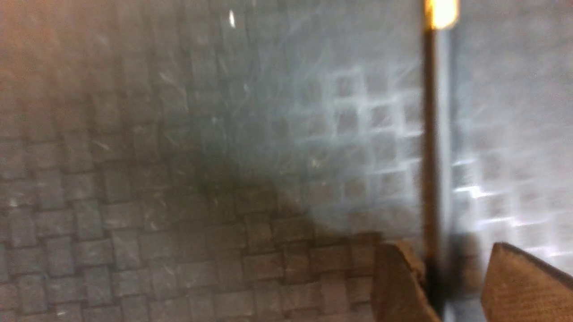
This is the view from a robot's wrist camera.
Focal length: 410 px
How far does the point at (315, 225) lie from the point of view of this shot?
4.9 inches
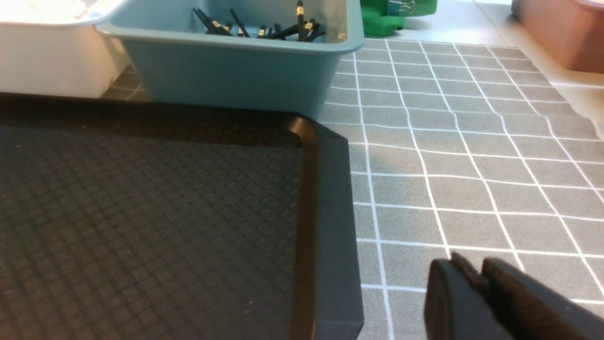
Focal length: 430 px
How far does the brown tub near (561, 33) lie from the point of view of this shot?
22.4 inches
